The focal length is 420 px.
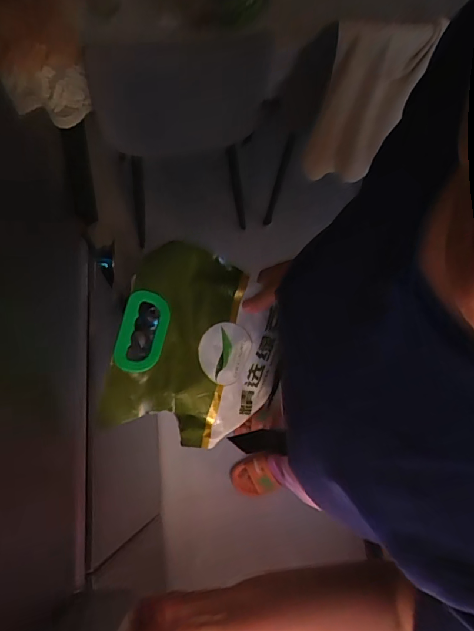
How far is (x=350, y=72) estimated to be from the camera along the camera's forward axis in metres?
0.900

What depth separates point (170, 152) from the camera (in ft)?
3.572

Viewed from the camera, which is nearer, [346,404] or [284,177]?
[346,404]

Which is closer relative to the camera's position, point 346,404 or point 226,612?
point 346,404

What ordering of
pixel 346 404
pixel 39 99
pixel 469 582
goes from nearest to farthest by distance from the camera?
pixel 469 582 < pixel 346 404 < pixel 39 99

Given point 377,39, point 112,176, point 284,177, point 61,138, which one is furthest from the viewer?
point 284,177

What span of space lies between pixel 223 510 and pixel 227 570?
187mm

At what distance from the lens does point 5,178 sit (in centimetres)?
105.7

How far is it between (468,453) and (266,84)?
105.0 centimetres

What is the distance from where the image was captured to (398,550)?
0.778ft

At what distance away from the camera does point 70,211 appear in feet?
4.146

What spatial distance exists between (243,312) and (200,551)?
122.2 centimetres

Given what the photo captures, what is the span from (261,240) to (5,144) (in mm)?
853

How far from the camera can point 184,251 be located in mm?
550

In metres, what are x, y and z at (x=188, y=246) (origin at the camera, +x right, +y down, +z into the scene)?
(-0.064, -0.091, 0.550)

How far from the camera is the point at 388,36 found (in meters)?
0.825

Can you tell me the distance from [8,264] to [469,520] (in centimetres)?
63.7

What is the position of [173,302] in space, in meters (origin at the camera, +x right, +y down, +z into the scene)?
(-0.081, -0.016, 0.531)

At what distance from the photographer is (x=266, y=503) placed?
1.536 meters

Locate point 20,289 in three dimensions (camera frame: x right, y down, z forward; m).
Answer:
(-0.329, -0.039, 0.637)

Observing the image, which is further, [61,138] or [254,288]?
[61,138]

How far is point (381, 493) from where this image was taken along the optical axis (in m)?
0.245

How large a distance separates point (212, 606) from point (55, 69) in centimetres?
94.2
